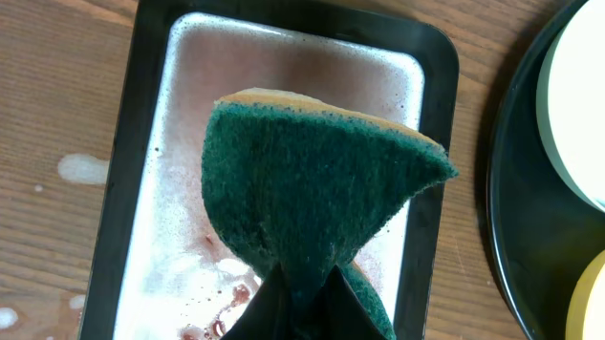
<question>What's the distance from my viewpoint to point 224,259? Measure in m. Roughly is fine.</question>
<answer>0.20 meters</answer>
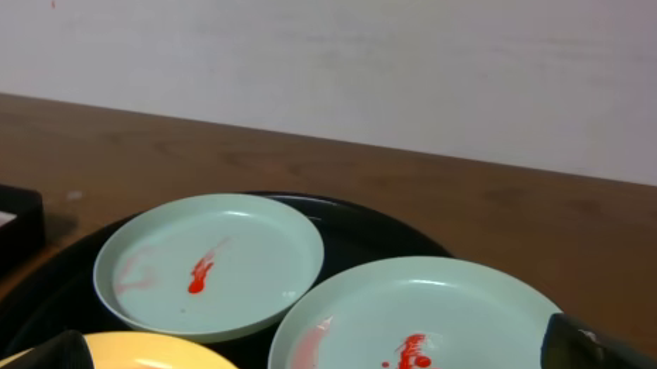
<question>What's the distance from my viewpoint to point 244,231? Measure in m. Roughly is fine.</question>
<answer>0.42 meters</answer>
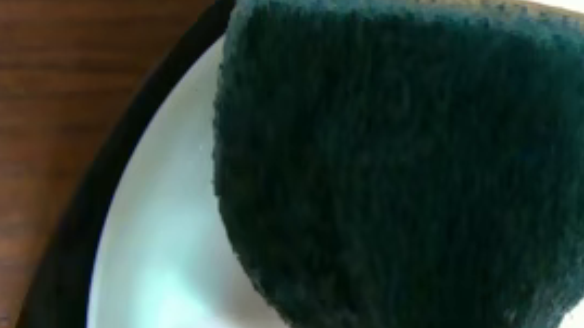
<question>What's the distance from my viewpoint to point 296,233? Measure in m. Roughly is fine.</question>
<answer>0.09 meters</answer>
